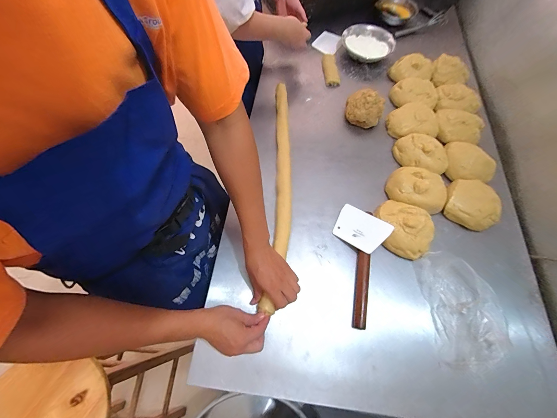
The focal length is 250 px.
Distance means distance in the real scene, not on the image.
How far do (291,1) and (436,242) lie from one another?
2.780 feet

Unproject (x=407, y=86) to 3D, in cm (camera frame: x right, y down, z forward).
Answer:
(42.3, -40.1, 81.3)

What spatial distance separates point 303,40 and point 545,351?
3.236ft

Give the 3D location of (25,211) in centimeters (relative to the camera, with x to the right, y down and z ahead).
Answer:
(-20.0, 0.2, 19.7)

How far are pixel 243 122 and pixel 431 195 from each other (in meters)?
0.515

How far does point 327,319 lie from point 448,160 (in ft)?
1.805

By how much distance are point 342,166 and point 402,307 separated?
38.7cm

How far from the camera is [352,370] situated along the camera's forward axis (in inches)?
20.21

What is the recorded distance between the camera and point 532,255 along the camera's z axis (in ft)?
2.042

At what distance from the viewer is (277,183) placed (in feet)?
2.217

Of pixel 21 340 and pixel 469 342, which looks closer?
pixel 21 340

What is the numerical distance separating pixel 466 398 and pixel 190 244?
64.4 cm

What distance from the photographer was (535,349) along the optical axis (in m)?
0.541

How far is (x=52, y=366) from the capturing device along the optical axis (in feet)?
1.875

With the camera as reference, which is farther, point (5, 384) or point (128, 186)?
point (5, 384)

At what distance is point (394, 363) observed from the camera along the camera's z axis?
20.62 inches

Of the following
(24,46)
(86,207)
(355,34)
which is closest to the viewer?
(24,46)

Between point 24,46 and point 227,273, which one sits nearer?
point 24,46

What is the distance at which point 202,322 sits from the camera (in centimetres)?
44.9

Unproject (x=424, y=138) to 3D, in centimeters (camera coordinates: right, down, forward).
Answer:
(41.5, -20.0, 70.6)

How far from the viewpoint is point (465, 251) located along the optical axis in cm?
63.8

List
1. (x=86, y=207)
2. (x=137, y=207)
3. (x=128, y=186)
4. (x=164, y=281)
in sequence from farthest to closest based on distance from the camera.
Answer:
(x=164, y=281) → (x=137, y=207) → (x=128, y=186) → (x=86, y=207)

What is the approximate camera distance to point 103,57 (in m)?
0.209
